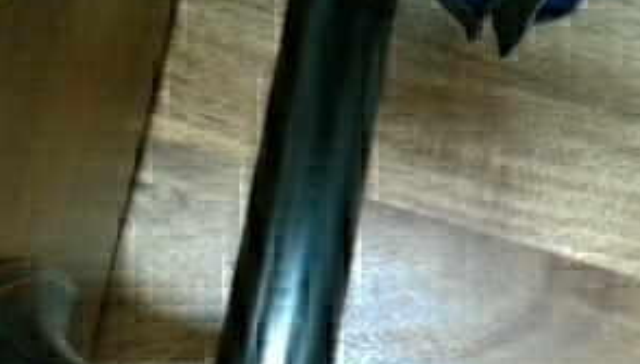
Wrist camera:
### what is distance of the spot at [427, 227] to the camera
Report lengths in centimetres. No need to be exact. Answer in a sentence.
Judging by eye, the spot at [427, 227] is 19 centimetres from the camera.

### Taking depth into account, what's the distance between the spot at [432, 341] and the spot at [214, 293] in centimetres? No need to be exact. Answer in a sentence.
Measured in 3D, the distance from the spot at [432, 341] to the spot at [214, 293] is 6 centimetres.

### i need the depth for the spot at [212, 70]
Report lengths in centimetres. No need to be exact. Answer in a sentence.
The image puts the spot at [212, 70] at a depth of 20 centimetres.

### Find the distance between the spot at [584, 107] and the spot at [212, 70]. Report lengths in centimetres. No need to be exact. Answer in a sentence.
The straight-line distance between the spot at [584, 107] and the spot at [212, 70] is 11 centimetres.

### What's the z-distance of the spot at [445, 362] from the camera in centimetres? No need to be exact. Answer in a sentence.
The spot at [445, 362] has a depth from the camera of 19 centimetres.

